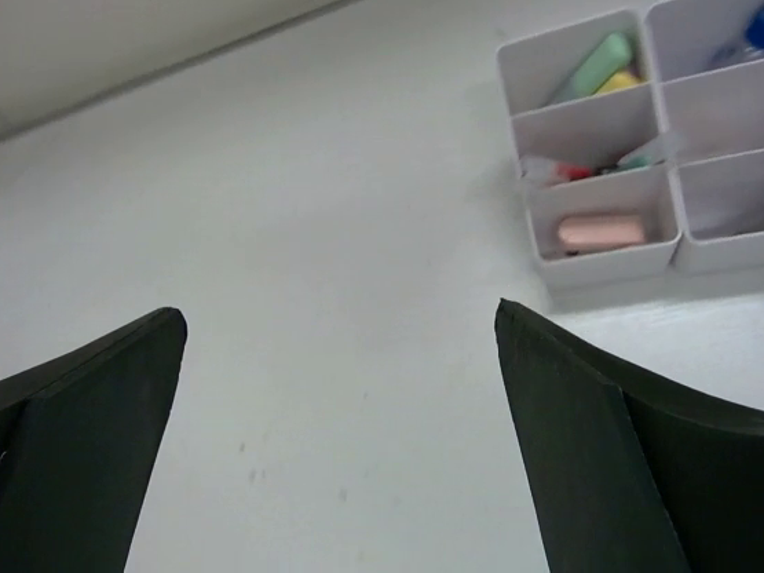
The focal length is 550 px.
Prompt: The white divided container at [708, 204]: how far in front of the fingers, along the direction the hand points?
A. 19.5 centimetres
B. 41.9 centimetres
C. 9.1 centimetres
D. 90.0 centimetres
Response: A.

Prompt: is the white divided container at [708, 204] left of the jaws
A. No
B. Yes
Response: A.

